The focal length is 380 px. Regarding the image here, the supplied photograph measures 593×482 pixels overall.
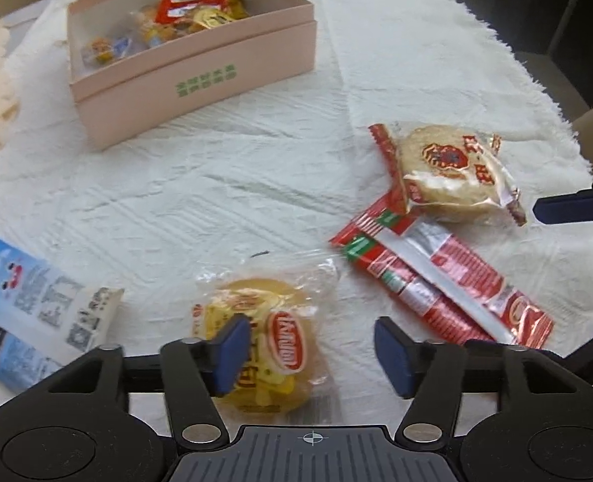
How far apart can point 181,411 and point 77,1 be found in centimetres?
42.4

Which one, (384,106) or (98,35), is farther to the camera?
(98,35)

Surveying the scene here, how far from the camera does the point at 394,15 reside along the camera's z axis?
36.9cm

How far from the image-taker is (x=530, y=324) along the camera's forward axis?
0.607 feet

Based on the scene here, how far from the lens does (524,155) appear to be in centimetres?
26.3

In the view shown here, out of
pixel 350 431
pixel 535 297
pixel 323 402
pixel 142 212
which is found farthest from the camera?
pixel 142 212

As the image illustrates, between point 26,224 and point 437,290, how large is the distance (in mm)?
294

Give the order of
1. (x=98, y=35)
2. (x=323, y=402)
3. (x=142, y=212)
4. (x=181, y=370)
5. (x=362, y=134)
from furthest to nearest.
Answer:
(x=98, y=35) → (x=362, y=134) → (x=142, y=212) → (x=323, y=402) → (x=181, y=370)

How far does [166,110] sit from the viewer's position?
0.269 metres

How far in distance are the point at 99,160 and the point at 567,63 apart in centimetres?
236.1

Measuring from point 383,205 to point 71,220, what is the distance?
218 mm

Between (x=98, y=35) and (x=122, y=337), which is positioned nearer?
(x=122, y=337)

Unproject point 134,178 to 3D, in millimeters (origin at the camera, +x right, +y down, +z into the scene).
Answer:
(-119, -45, 253)

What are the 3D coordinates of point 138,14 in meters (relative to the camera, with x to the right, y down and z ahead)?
(-0.173, -0.241, 0.321)

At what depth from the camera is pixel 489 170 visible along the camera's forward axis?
0.227 m

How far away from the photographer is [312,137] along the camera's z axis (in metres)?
0.269

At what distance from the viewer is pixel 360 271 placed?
0.216m

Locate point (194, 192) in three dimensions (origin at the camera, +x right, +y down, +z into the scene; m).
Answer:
(-0.069, -0.033, 0.246)

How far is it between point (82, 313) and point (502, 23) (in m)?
2.401

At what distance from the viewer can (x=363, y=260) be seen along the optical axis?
0.694ft

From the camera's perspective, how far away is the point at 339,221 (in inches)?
9.12

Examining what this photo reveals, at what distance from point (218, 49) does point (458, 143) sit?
0.619 feet

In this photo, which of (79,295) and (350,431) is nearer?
(350,431)
